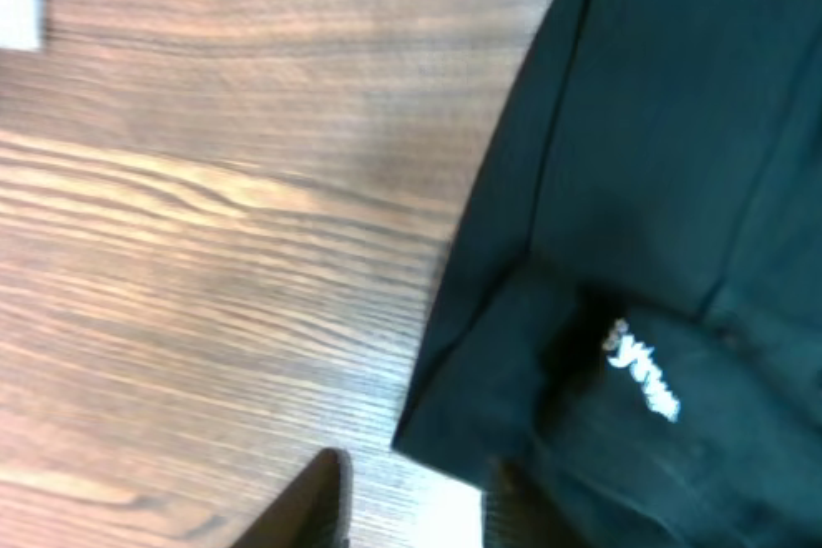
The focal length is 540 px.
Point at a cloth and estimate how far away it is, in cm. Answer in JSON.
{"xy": [686, 351], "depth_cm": 16.4}
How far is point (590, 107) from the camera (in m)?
0.156
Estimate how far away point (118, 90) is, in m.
0.185
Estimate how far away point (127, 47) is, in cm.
17.9
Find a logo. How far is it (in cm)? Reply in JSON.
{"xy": [635, 351], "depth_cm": 16.1}
